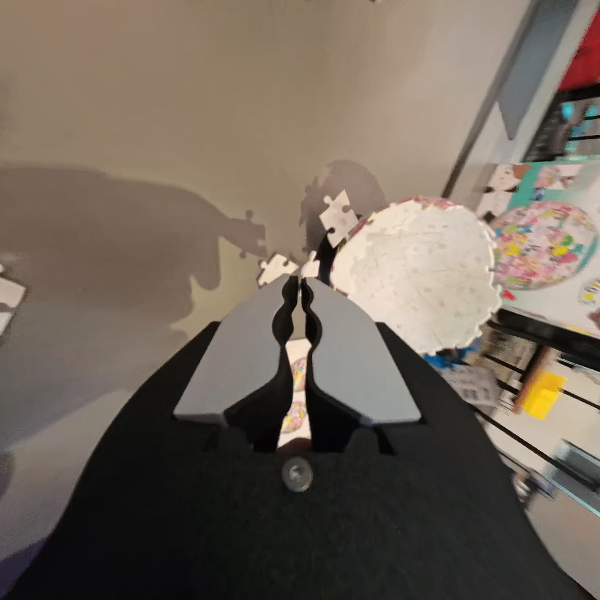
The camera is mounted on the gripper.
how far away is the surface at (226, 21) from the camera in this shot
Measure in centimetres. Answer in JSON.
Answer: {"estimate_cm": 14}
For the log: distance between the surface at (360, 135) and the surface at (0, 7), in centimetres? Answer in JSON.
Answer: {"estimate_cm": 21}
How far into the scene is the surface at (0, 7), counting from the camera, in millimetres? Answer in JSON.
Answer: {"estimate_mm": 97}
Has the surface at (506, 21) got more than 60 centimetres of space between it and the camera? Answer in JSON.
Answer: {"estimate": false}
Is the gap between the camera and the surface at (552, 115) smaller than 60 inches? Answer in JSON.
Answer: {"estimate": false}
